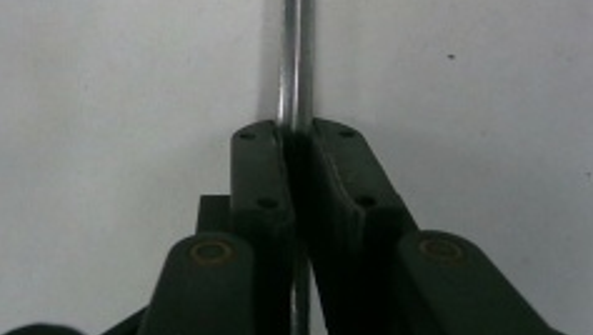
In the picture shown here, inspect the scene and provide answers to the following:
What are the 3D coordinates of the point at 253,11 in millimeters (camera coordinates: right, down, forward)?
(-8, -30, 102)

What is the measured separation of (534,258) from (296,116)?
59 mm

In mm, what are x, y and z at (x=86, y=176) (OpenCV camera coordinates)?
(-43, 2, 107)

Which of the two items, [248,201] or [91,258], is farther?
[91,258]

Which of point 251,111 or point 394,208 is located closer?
point 394,208

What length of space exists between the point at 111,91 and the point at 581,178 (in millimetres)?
95

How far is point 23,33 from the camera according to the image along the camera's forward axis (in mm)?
100

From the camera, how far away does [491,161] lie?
0.11 m

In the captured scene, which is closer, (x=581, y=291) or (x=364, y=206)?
(x=364, y=206)

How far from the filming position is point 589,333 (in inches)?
4.82

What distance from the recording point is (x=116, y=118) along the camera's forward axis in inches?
4.13

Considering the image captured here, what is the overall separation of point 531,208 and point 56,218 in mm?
97

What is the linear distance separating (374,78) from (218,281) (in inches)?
2.27

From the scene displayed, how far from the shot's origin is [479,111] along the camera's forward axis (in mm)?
109

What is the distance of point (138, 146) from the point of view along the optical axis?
0.349 feet

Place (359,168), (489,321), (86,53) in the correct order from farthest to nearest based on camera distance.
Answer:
1. (86,53)
2. (359,168)
3. (489,321)

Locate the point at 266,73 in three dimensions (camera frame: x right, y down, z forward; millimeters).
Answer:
(-6, -18, 103)

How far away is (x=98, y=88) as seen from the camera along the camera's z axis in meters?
0.10

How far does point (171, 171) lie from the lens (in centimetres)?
10.8

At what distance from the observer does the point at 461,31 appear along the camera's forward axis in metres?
0.10

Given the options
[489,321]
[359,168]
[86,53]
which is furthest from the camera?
[86,53]

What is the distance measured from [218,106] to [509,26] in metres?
0.06

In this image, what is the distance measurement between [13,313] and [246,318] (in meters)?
0.08
